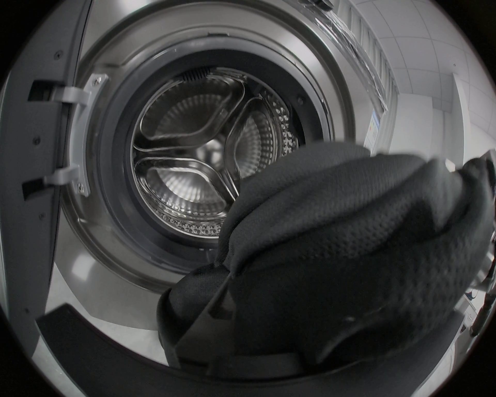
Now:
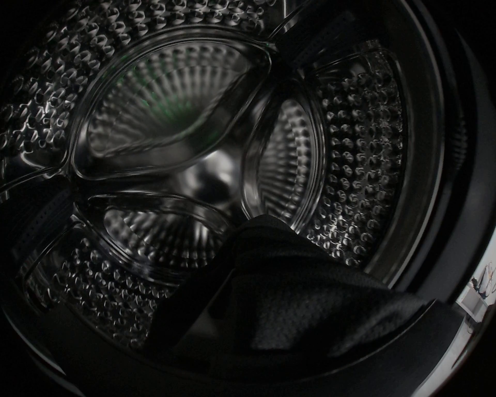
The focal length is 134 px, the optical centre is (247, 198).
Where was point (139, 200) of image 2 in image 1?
[170, 162]
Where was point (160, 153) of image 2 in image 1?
[185, 140]
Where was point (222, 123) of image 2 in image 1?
[215, 126]
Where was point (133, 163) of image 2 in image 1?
[170, 144]
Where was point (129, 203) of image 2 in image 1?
[164, 164]
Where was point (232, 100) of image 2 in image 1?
[220, 114]
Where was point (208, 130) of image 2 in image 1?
[208, 129]
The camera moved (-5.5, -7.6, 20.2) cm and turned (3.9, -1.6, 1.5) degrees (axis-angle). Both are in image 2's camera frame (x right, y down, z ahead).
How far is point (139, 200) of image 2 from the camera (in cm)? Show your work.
In image 1: (170, 162)
Lens distortion: too large to triangulate
Estimated depth ≈ 17.1 cm
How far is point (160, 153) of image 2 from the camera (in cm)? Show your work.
In image 1: (185, 140)
Lens distortion: too large to triangulate
Estimated depth ≈ 15.8 cm
